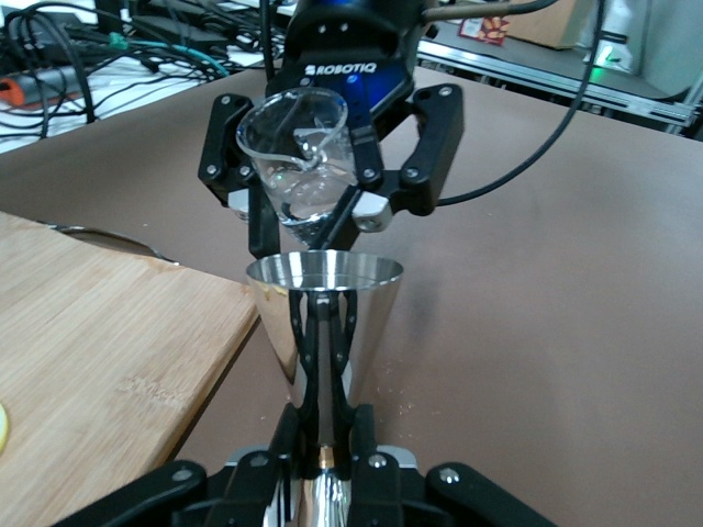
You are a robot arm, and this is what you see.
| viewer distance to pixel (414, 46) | 23.3 centimeters |
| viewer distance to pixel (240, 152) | 21.6 centimeters |
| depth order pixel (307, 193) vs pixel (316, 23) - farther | pixel (316, 23) |
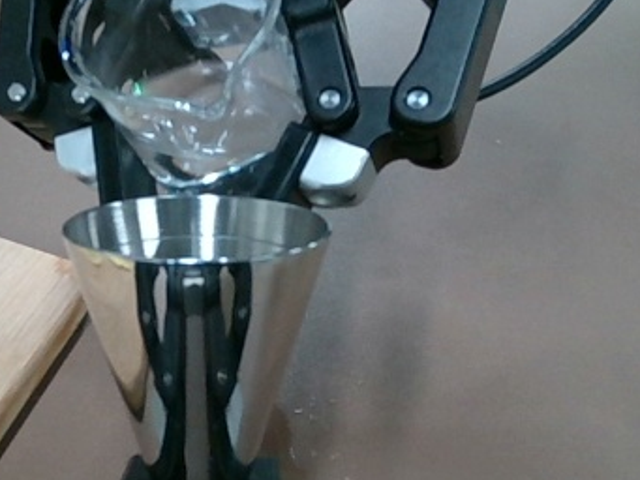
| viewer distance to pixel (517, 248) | 38.2 centimeters |
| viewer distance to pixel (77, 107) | 18.5 centimeters |
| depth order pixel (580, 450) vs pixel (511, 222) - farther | pixel (511, 222) |
